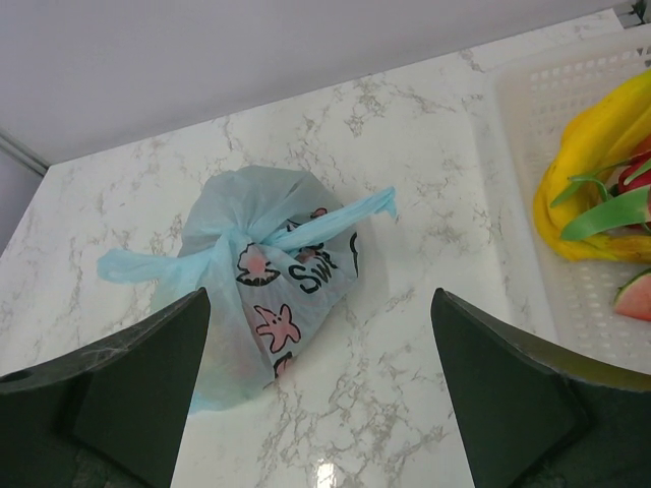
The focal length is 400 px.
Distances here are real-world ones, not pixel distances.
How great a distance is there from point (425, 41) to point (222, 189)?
1.366ft

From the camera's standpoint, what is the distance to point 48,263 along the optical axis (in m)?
0.714

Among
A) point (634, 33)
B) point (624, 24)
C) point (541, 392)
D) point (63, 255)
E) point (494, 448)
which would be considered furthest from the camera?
point (63, 255)

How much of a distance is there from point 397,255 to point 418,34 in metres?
0.372

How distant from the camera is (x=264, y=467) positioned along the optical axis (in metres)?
0.401

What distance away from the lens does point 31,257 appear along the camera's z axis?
0.745 m

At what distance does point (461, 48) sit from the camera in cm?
61.3

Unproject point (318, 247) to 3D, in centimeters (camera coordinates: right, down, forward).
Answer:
(-0.5, 0.3, 40.0)

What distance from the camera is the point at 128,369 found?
0.089 m

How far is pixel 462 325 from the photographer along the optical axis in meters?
0.119

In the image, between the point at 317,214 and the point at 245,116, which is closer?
the point at 317,214

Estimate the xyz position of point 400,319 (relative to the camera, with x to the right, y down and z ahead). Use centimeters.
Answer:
(8.3, 8.1, 42.9)

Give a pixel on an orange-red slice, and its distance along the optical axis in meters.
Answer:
[636,295], 0.337 meters

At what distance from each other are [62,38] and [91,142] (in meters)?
0.247

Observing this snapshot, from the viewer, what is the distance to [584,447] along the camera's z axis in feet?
0.208

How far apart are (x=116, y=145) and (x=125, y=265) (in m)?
0.521

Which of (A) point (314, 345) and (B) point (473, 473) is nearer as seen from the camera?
(B) point (473, 473)

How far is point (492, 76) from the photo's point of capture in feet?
1.354
